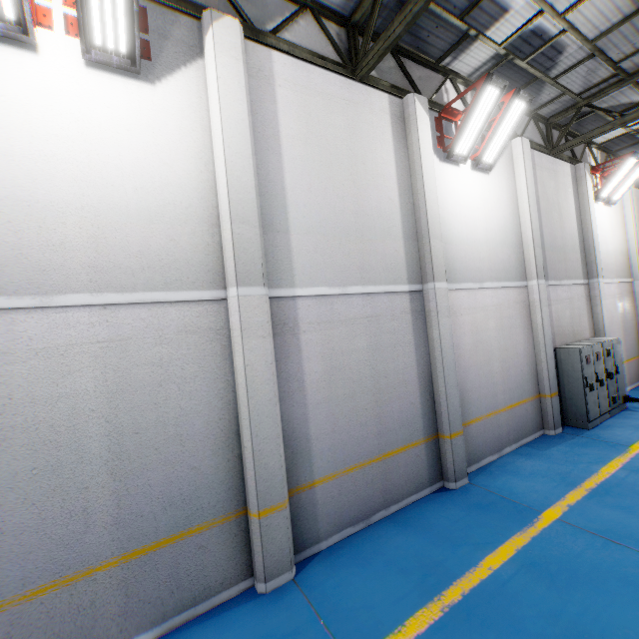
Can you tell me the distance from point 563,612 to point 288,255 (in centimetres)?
560

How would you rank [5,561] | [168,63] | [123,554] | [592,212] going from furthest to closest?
[592,212] > [168,63] > [123,554] > [5,561]

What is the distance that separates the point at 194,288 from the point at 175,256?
472 mm

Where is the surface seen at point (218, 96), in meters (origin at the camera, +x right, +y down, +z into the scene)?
(-1.40, -3.08, 4.41)

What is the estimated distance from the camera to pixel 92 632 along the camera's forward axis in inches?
138

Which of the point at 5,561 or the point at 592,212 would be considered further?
the point at 592,212

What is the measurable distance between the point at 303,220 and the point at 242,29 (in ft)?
9.35

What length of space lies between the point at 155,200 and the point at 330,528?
5.48 metres

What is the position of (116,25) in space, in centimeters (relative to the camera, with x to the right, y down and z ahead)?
(-235, -340, 369)

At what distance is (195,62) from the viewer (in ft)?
14.8

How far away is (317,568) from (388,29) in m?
8.42

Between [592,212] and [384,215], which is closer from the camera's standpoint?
[384,215]

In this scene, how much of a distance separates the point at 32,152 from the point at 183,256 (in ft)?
6.02

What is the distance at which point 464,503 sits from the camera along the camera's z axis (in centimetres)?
583

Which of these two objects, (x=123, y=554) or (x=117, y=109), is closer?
(x=123, y=554)

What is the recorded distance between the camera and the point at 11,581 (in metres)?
3.22

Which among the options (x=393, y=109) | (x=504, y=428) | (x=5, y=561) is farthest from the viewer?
(x=504, y=428)

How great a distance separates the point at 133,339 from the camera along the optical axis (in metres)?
3.90

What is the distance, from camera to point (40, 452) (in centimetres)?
339

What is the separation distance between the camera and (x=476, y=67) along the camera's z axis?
297 inches

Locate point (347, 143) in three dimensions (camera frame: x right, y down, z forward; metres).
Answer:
(0.52, -3.21, 5.82)

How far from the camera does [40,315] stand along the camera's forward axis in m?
3.47

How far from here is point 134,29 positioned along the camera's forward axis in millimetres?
3801
